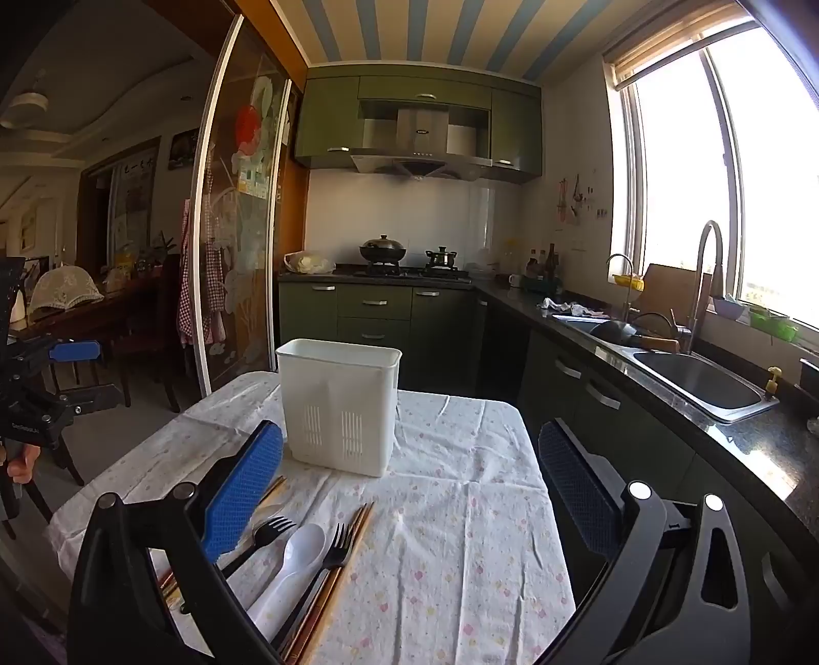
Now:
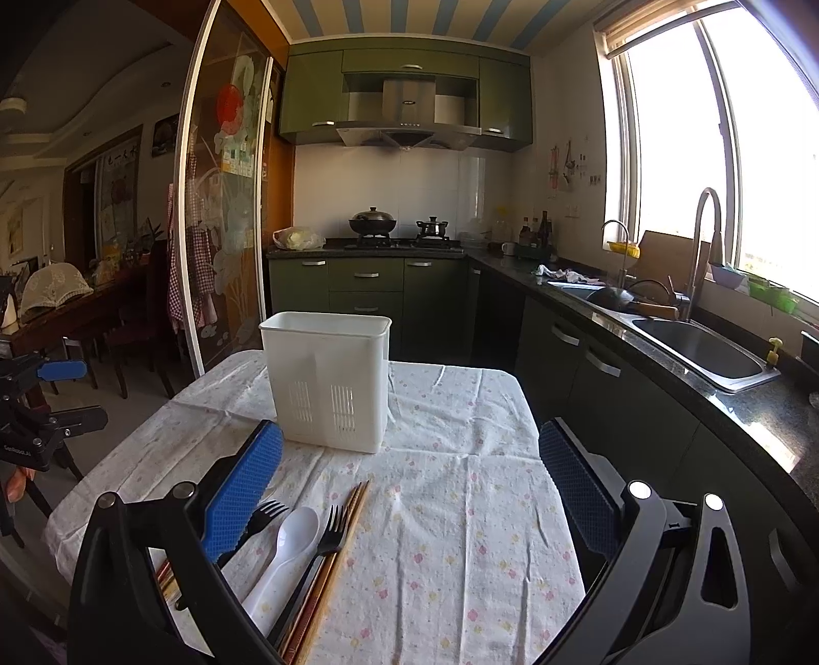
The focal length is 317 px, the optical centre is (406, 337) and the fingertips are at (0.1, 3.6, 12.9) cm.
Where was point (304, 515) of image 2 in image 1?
[311, 532]
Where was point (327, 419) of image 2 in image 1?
[336, 443]
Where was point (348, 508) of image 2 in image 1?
[353, 526]
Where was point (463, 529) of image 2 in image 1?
[462, 550]
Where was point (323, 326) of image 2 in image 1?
[337, 355]
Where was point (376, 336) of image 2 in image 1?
[388, 368]
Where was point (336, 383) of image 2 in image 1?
[347, 410]
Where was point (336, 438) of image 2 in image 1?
[343, 461]
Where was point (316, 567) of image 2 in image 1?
[320, 580]
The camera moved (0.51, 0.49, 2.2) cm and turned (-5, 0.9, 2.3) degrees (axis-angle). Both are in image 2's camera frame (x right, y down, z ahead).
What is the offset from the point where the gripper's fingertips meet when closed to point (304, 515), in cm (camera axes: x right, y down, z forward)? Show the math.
In image 1: (311, 532)
Lens distortion: too large to triangulate
Depth: about 26.1 cm
Right of the camera: about -10.0 cm
Down from the camera: about 17.4 cm
Offset = (right, down, depth) - fingertips = (-10.0, 17.4, 26.1) - (0.1, 3.6, 12.9) = (-10.1, 13.8, 13.2) cm
Between the fingers? no
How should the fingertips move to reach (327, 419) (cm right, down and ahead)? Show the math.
In image 1: (336, 443)
Lens distortion: small
With the camera's turn undone = (336, 443) rotated by (5, -0.9, -2.3) degrees = (336, 416)
Shift in x = 336 - 327 = 9 px, too small to triangulate
Depth: about 35.3 cm
Right of the camera: about -9.3 cm
Down from the camera: about 9.6 cm
Offset = (right, down, depth) - fingertips = (-9.3, 9.6, 35.3) - (0.1, 3.6, 12.9) = (-9.4, 6.0, 22.4) cm
Between the fingers? no
